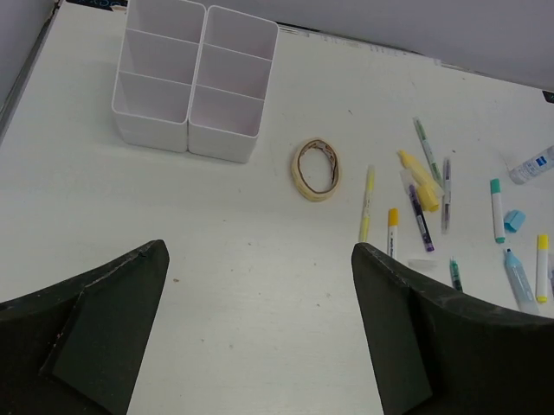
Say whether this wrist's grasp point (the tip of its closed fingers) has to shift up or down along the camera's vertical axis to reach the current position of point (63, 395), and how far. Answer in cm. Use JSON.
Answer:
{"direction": "down", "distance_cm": 2.7}

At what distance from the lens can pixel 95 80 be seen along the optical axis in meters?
0.518

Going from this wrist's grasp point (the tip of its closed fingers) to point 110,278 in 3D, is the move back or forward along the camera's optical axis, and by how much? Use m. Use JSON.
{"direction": "back", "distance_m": 0.049}

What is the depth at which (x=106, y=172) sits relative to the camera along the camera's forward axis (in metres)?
0.462

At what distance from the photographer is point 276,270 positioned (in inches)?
18.00

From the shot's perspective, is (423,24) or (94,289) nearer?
(94,289)

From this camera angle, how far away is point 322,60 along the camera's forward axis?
0.639 meters

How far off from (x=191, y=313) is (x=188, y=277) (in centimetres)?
4.5

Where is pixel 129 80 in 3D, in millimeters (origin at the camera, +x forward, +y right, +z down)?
(433, -181, -167)

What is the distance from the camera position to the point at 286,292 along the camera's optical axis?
1.471ft

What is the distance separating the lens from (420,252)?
515mm

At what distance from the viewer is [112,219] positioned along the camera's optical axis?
1.440 ft

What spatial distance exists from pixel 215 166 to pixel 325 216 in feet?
0.582

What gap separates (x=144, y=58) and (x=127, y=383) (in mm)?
455

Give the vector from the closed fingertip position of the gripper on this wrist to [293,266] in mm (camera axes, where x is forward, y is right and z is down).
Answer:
(315, 37, 60)

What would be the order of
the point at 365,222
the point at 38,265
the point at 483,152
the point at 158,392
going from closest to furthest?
1. the point at 158,392
2. the point at 38,265
3. the point at 365,222
4. the point at 483,152

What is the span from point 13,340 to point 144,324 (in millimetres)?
64

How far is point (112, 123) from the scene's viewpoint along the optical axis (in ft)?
1.622

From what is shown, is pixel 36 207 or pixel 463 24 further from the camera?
pixel 463 24

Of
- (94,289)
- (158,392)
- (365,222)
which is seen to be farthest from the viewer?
(365,222)

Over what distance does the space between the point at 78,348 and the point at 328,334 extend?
0.395 metres

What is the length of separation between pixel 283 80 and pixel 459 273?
0.426 meters

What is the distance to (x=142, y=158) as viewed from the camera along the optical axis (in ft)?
1.581

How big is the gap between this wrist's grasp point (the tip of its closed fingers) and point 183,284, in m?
0.304

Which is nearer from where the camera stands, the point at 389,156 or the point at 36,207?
the point at 36,207

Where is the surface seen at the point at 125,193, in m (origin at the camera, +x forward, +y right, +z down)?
(0.457, -0.196, -0.024)

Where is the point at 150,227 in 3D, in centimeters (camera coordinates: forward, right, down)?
(44.5, -15.8, 2.2)
